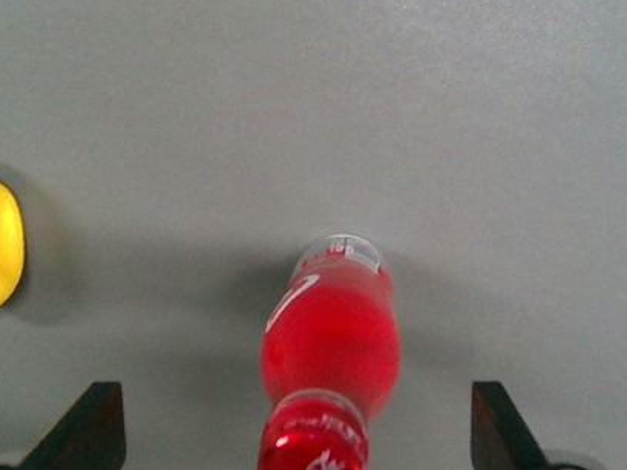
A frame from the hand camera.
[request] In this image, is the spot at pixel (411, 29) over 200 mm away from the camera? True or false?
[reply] true
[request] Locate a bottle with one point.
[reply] (328, 397)
